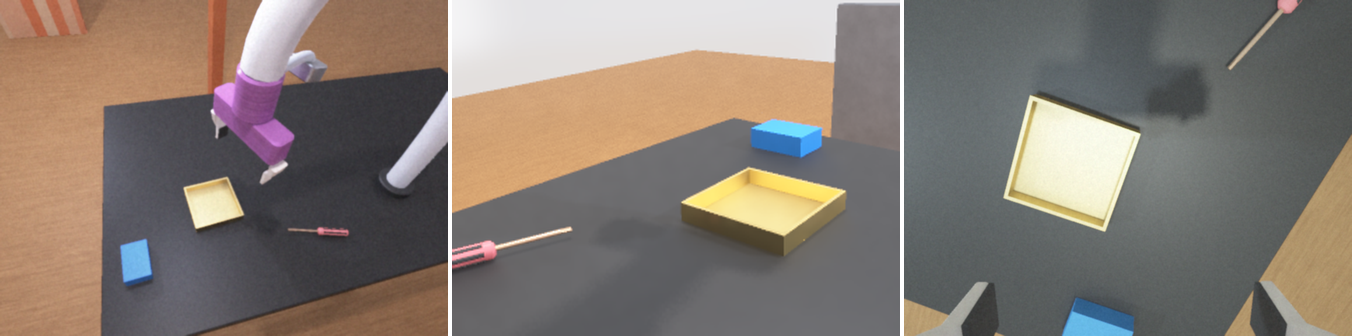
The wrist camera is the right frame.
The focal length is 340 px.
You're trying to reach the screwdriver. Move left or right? right
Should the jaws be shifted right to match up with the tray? No
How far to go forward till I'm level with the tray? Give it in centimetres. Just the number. 23.3
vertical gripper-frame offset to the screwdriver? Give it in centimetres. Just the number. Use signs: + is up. 14.6
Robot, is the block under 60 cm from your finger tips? Yes
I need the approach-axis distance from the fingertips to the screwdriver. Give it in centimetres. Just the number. 21.3
